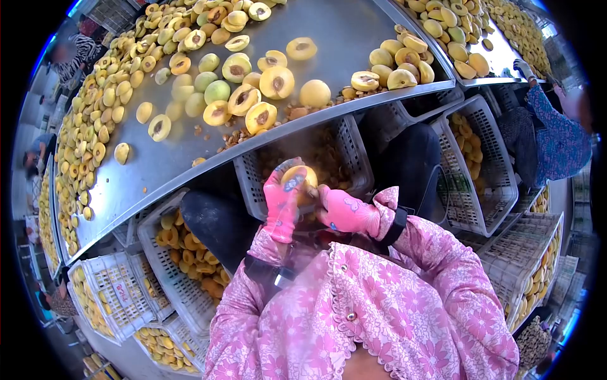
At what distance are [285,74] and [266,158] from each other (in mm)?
449

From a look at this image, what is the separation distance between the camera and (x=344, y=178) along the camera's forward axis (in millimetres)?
730

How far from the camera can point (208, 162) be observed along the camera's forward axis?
35.4cm

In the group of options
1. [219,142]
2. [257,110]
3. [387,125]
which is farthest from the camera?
[387,125]

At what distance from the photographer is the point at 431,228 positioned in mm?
272

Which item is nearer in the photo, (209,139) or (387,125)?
(209,139)

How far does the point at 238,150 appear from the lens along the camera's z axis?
0.355 metres

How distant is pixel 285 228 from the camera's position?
0.322m

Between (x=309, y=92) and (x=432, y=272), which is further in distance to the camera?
(x=309, y=92)

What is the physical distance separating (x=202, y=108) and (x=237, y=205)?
0.264 meters

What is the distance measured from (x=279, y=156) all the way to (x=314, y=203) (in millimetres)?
454

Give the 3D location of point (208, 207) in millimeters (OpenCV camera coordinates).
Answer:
(-204, 33, 360)

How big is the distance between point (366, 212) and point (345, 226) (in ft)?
0.136

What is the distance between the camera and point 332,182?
709mm

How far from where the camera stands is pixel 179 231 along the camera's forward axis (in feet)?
2.096

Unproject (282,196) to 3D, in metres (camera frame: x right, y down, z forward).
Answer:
(-0.041, 0.007, 0.313)

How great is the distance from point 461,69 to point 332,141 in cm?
55.9

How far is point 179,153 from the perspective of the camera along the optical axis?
42.4cm

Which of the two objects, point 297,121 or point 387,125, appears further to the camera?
point 387,125

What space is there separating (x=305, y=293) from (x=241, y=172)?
39.3 cm

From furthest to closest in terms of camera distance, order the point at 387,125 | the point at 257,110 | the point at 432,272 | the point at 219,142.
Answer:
the point at 387,125 > the point at 219,142 > the point at 257,110 > the point at 432,272

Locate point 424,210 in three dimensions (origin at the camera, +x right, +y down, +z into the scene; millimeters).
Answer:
(231, 36, 334)

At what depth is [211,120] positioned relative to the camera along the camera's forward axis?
372mm
